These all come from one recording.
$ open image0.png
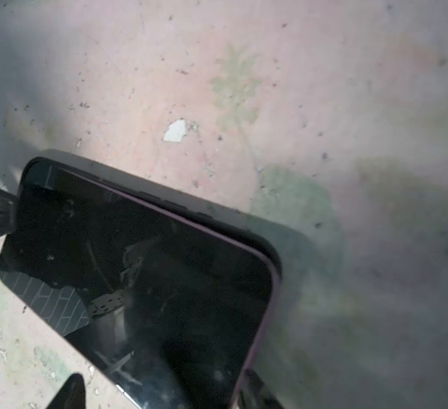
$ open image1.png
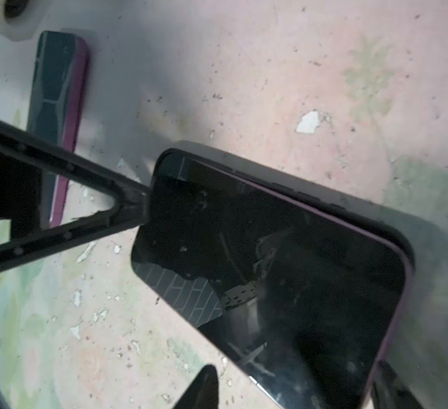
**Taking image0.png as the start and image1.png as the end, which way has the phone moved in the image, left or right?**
right

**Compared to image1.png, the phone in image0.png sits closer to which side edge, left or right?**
left

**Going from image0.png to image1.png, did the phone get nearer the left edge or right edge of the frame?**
right edge

